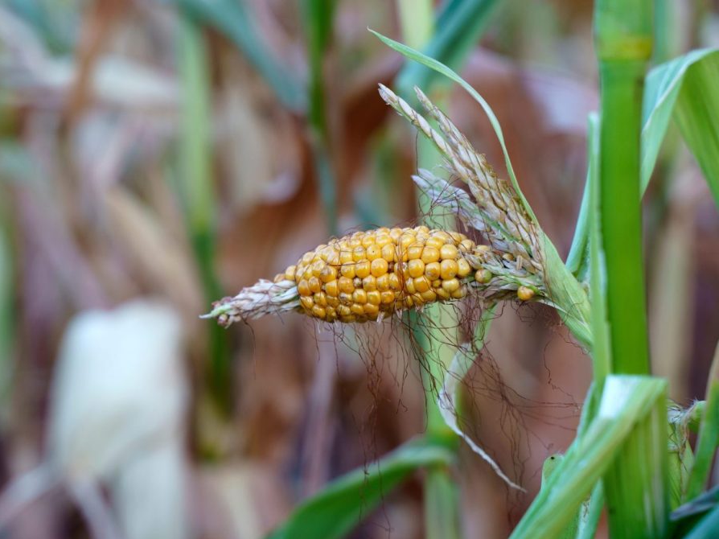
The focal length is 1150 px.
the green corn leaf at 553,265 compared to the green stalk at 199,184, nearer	The green corn leaf.
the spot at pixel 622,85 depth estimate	450 millimeters.
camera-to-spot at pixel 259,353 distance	952 millimeters.
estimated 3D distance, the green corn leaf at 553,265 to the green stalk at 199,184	482 millimeters.
